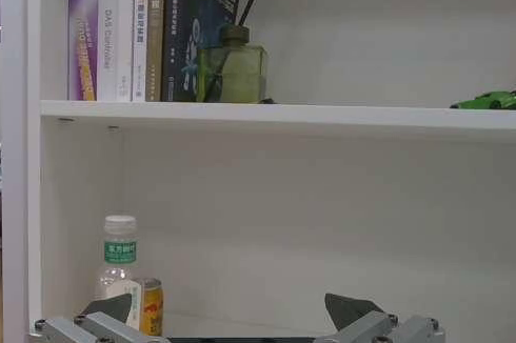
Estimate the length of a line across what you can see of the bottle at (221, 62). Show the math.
Physical span ≈ 9.2 cm
Edge pixels: (198, 62), (265, 64)
Span in pixels = √((265 − 198)² + (64 − 62)²) = 67 px
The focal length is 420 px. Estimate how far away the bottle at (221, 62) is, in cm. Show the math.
Depth = focal length × physical span ÷ span in pixels = 420 × 9.2 ÷ 67 = 57.7 cm
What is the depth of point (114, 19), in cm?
53.3
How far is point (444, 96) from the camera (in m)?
0.61
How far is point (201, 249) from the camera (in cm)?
73.0
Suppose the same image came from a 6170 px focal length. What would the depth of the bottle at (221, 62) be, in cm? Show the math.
Depth = focal length × physical span ÷ span in pixels = 6170 × 9.2 ÷ 67 = 847.2 cm
